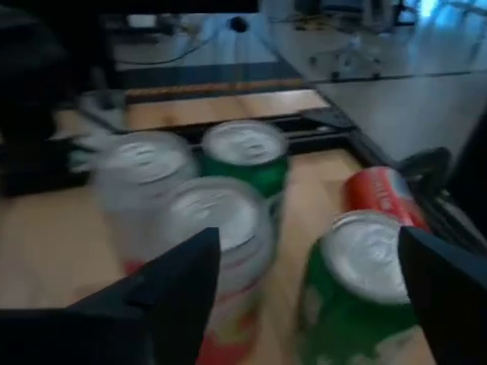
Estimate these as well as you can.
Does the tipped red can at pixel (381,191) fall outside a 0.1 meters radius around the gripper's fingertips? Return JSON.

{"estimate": true}

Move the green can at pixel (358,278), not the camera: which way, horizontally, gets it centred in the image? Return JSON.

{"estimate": "left"}

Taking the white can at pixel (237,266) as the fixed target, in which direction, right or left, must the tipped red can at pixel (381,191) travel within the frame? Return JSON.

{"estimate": "left"}

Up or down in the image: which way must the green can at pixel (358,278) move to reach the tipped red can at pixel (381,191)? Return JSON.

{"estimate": "up"}

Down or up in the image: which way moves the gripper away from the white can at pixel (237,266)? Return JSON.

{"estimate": "up"}

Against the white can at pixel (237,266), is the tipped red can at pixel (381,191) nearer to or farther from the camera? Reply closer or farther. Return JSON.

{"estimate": "farther"}

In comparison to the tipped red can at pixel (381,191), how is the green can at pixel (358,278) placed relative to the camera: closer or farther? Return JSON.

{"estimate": "closer"}

